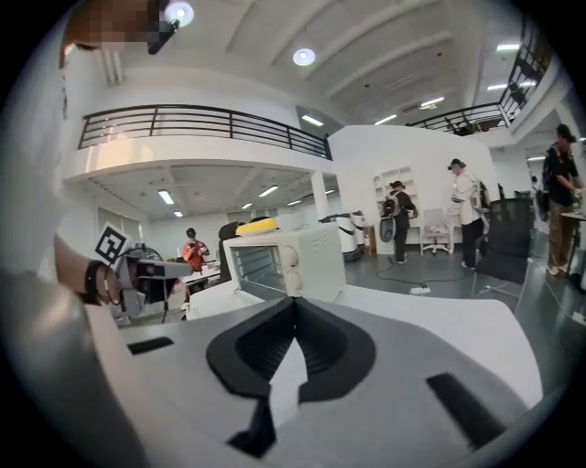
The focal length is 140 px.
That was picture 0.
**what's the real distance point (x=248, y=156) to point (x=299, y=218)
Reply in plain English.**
Close to 254 cm.

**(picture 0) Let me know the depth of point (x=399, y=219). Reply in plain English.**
It's roughly 210 cm from the lens.

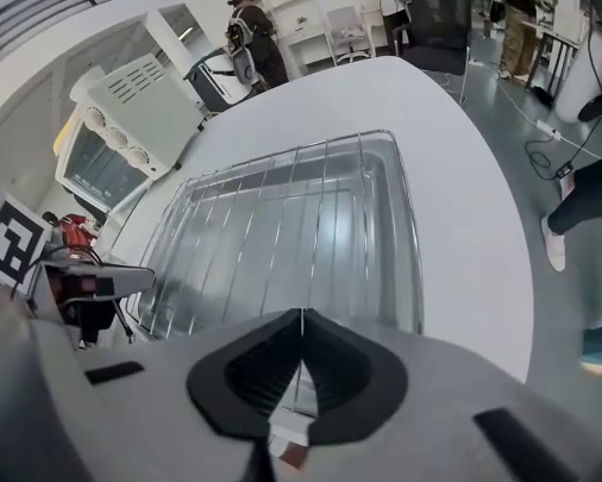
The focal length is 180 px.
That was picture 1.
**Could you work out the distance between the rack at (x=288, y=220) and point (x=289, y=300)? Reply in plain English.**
Roughly 7 cm.

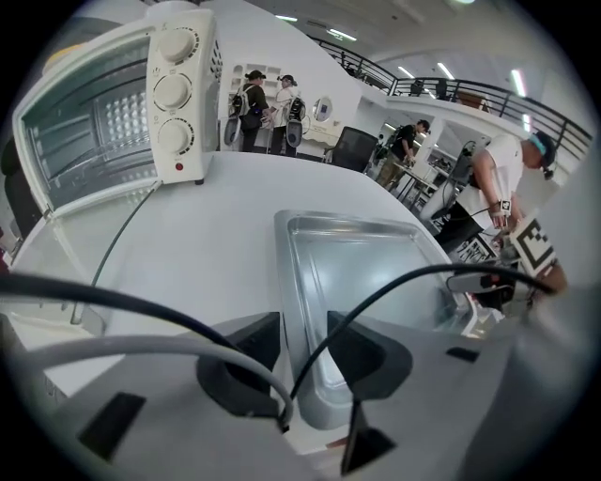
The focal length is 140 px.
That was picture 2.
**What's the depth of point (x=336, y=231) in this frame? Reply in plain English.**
About 20 cm.

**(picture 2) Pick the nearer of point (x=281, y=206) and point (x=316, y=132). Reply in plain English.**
It's point (x=281, y=206).

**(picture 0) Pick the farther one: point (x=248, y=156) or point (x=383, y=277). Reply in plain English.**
Point (x=248, y=156) is further.

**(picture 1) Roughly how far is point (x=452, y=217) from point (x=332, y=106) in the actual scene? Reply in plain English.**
It's about 23 cm.

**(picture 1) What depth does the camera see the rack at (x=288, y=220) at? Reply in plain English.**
The rack at (x=288, y=220) sits about 16 cm away.

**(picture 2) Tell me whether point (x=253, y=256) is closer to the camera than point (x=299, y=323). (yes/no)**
no

